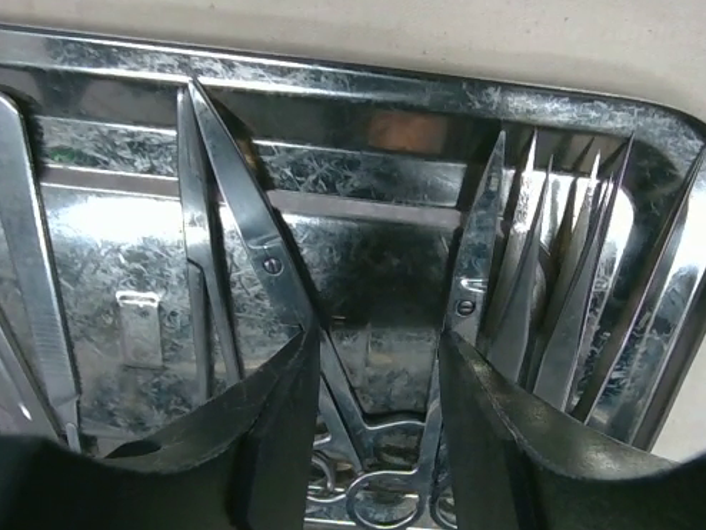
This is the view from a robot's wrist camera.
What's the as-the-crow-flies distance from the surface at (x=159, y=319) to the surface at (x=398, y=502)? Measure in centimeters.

roughly 10 cm

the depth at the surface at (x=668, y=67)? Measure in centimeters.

12 cm from the camera.

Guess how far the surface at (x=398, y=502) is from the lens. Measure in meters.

Roughly 0.19 m.

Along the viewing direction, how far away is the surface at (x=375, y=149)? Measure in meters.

Somewhere near 0.14 m.

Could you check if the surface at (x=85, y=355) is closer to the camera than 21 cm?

yes

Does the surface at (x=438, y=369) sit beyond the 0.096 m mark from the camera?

yes

